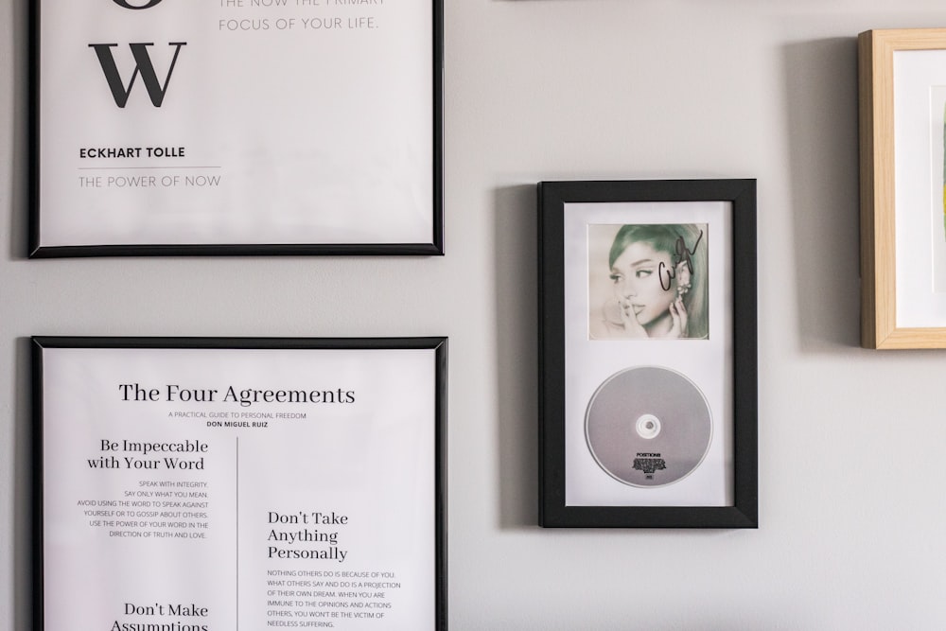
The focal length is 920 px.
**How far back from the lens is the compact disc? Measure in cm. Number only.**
87.3

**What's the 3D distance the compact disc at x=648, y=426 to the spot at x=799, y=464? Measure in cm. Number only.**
14.9

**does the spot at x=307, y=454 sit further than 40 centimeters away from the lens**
yep

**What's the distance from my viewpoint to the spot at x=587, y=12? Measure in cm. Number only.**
88.3

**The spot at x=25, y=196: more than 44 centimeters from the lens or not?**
yep

